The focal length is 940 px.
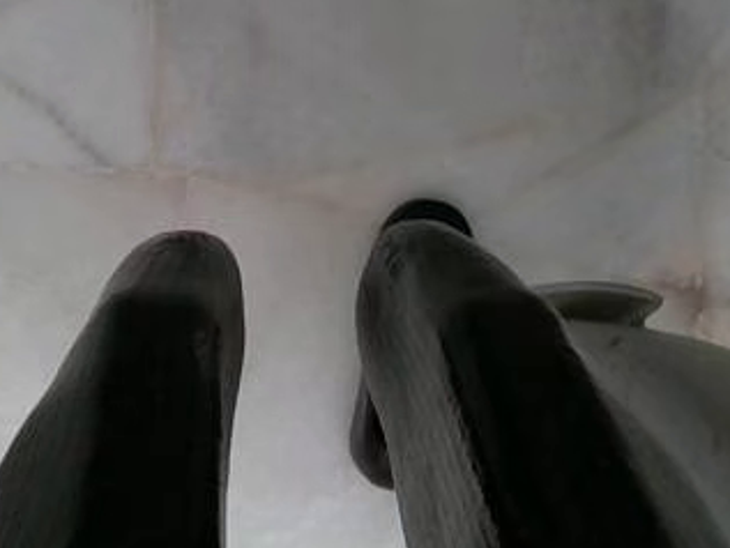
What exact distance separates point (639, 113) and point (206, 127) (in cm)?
31.4

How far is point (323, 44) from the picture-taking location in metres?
0.68

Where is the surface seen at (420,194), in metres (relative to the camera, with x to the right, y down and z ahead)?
(0.039, -0.059, 0.693)

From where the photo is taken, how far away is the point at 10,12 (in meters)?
0.67

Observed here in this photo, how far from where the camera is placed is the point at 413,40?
68.6cm

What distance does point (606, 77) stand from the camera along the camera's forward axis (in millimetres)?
698

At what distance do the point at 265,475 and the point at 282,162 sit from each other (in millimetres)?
230

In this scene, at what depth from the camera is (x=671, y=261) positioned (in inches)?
27.91

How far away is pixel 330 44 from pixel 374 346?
0.61 metres

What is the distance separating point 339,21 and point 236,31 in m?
0.08

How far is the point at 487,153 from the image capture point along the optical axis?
694 millimetres

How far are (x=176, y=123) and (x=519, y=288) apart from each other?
0.62 meters

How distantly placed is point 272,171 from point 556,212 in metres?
0.21

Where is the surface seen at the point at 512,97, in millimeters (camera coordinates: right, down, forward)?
(105, -129, 693)

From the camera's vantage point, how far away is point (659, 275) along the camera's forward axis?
2.325 feet

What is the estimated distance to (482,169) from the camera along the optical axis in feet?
2.28

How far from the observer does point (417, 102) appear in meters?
0.69

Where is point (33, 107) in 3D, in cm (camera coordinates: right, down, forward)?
(-24.9, -12.5, 67.1)
